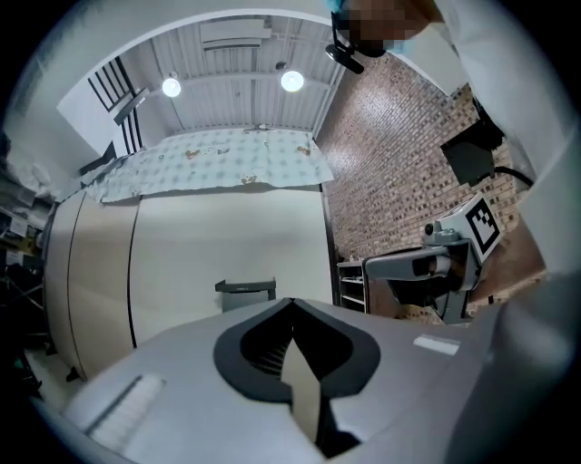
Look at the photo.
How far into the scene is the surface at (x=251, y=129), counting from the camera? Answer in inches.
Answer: 25.8 inches
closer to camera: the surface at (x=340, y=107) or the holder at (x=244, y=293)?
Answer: the holder at (x=244, y=293)
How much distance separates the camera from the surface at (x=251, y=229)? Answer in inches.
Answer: 20.2 inches
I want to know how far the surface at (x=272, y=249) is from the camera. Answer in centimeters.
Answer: 50.5 centimeters
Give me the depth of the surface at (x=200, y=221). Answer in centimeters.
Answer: 49.1 centimeters
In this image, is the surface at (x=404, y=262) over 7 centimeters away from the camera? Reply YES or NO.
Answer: YES
